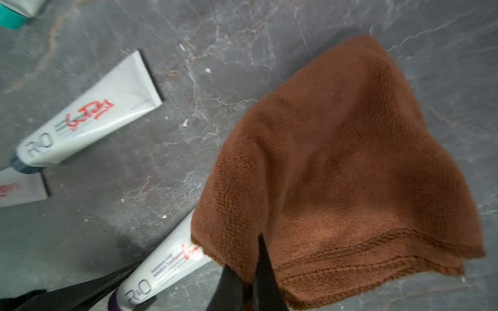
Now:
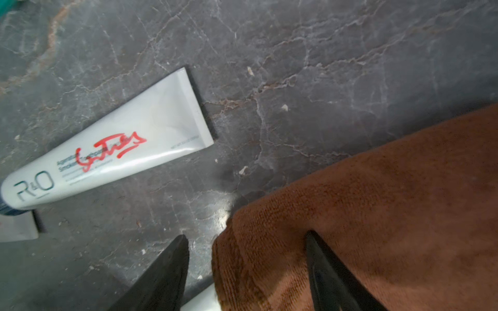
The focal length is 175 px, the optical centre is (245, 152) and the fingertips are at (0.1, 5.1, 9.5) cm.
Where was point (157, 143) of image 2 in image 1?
[122, 106]
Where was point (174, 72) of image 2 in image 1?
[131, 54]
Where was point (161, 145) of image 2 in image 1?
[125, 108]
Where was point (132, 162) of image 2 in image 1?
[106, 122]
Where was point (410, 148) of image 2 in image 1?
[293, 83]
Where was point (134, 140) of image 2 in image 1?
[105, 105]
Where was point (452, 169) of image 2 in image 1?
[320, 89]
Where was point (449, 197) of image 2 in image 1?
[321, 112]
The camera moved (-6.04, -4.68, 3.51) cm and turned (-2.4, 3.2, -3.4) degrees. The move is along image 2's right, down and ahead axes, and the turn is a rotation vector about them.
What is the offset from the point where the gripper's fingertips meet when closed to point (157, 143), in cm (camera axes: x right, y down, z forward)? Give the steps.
In image 1: (122, 106)
Lens distortion: small
Without the rotation = (122, 106) rotated by (2.4, -3.2, 3.4) degrees = (108, 88)
Shift in y = 88 - 143 = -55 px
Pixels from centre = 88 - 152 = -64 px
Depth = (focal length × move down - pixels from centre × move ahead) / shift = (175 × (-4.68) - (-64) × 3.51) / (-55) = (-819 - (-224.64)) / (-55) = -594.36 / (-55) = 10.8 cm
Right of the camera = (x - centre x) × depth / focal length = (157 - 245) × 10.8 / 175 = -5.4 cm
Down from the camera = (y - centre y) × depth / focal length = (143 - 152) × 10.8 / 175 = -0.6 cm
Offset = (right, down, depth) - fingertips = (-5.4, -0.6, 10.8) - (0.1, 5.1, 9.5) = (-5.5, -5.7, 1.3) cm
Between the fingers? no
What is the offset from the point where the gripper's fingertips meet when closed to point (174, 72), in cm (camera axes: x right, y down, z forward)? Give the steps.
In image 1: (131, 54)
Lens distortion: small
Without the rotation = (131, 54) rotated by (2.4, -3.2, 3.4) degrees = (120, 33)
Shift in x = 120 - 174 = -54 px
Pixels from centre = 120 - 245 = -125 px
Depth = (focal length × move right - pixels from centre × move ahead) / shift = (175 × (-6.04) - (-125) × 3.51) / (-54) = (-1057 - (-438.75)) / (-54) = -618.25 / (-54) = 11.4 cm
Right of the camera ≈ -4.7 cm
Down from the camera ≈ -4.9 cm
Offset = (right, down, depth) - fingertips = (-4.7, -4.9, 11.4) - (0.1, 5.1, 9.5) = (-4.8, -10.0, 1.9) cm
Between the fingers? no
